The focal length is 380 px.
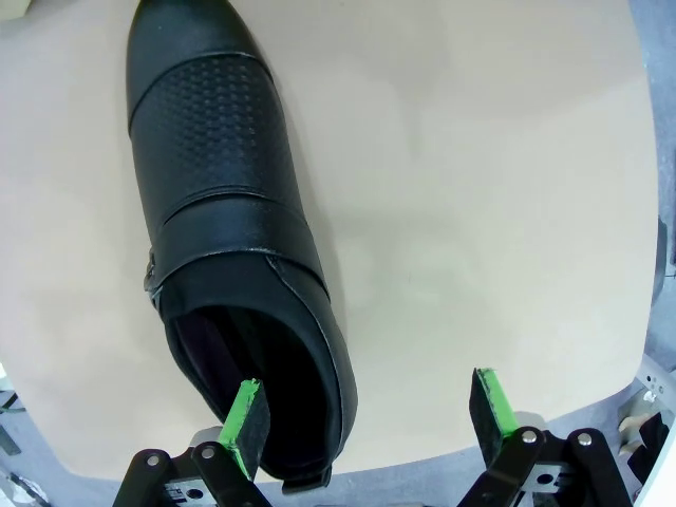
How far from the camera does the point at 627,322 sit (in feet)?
0.824

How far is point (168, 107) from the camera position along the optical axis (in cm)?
15.1

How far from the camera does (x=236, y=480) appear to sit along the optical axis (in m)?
0.085

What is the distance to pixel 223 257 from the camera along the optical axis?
0.128 meters

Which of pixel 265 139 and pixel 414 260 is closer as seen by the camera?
pixel 265 139

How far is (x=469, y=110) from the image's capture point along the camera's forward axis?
0.202 meters

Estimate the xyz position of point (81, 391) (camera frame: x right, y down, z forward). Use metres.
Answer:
(-0.220, 0.111, 0.263)

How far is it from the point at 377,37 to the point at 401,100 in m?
0.040

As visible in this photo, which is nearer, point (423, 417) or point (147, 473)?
point (147, 473)

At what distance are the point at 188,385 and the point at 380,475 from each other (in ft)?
4.811

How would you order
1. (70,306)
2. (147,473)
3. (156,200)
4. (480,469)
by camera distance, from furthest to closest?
1. (480,469)
2. (70,306)
3. (156,200)
4. (147,473)

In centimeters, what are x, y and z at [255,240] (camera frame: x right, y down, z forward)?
(-2.9, -0.8, 13.2)

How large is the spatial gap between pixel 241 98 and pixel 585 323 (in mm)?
278

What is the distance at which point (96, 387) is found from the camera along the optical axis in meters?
0.261

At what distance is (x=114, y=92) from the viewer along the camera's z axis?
194 millimetres

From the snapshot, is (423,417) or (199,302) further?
(423,417)

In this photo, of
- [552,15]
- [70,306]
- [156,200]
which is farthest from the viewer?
[70,306]

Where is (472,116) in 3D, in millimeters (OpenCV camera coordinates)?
(79, -85, 203)

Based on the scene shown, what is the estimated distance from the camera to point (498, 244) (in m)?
0.228

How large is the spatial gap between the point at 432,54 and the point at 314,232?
126 mm

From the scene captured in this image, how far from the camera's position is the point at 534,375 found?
261mm

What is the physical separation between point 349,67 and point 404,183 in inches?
2.91
